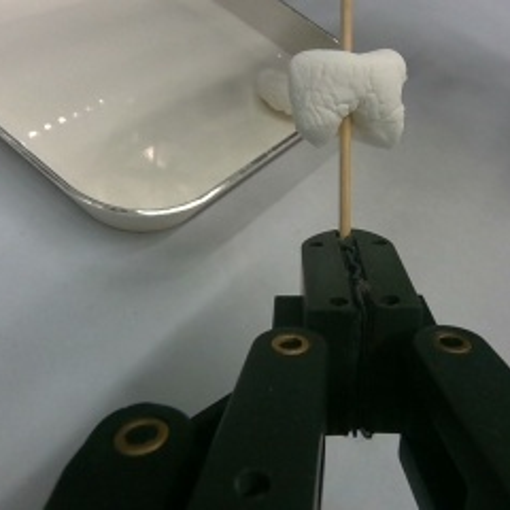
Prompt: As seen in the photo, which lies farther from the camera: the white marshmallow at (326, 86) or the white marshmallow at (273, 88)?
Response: The white marshmallow at (273, 88).

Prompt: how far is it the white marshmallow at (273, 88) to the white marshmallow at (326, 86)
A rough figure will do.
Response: 4 inches.

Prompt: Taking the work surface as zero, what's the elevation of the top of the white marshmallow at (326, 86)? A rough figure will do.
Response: 3 inches.

